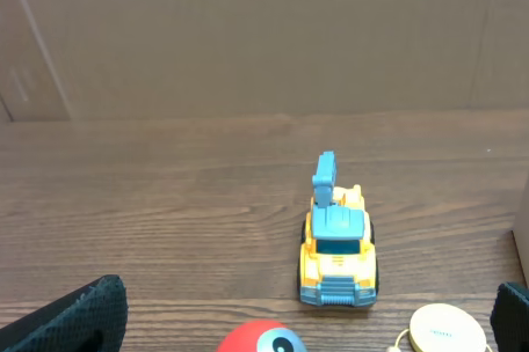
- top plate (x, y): Not visible.
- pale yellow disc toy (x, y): (440, 332)
